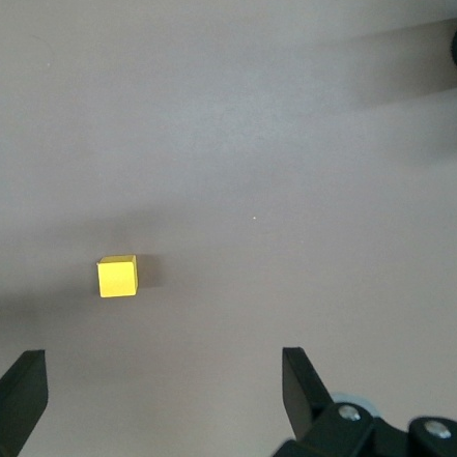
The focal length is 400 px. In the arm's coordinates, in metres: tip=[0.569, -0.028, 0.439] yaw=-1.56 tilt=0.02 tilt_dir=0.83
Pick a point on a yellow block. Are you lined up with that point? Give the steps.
Yellow block: pixel (118, 273)
Where the gripper would land: (184, 219)
Gap right in the image ≈ -0.093 m
Gap up in the image ≈ -0.070 m
Image right, in the arm's axes = (cos(yaw), sin(yaw)) = (cos(-1.56), sin(-1.56)) = (0.011, -1.000)
Image up, in the arm's axes = (-sin(yaw), cos(yaw)) = (1.000, 0.011)
Move = gap right * image right + gap up * image up = -0.093 * (0.011, -1.000) + (-0.070) * (1.000, 0.011) = (-0.071, 0.092) m
Goal = tip + move = (0.569, -0.028) + (-0.071, 0.092) = (0.498, 0.064) m
Length of the move = sqrt((-0.071)^2 + 0.092^2) = 0.116 m
Lined up (within 0.02 m)? 0.116 >= 0.02, so no
